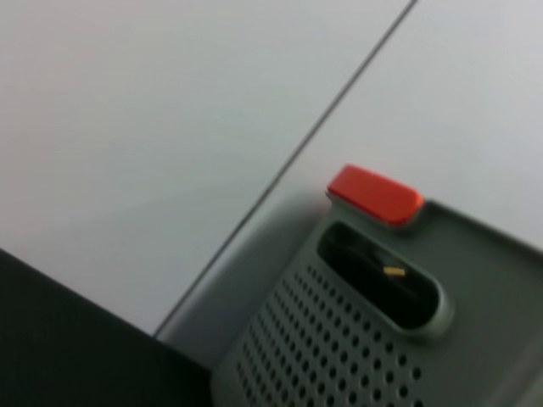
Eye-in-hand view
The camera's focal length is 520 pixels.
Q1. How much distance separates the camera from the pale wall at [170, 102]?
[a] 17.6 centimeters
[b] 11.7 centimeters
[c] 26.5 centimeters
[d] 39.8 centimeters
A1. d

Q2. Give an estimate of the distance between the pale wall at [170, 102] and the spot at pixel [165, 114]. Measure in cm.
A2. 1.0 centimeters.

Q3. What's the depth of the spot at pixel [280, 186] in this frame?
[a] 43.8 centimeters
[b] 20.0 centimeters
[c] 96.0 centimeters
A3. a

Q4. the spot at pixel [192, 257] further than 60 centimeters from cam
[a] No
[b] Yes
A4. a

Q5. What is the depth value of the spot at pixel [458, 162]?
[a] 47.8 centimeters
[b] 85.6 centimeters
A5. a

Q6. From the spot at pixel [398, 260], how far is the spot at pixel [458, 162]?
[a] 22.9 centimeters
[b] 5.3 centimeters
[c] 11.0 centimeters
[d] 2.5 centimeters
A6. a

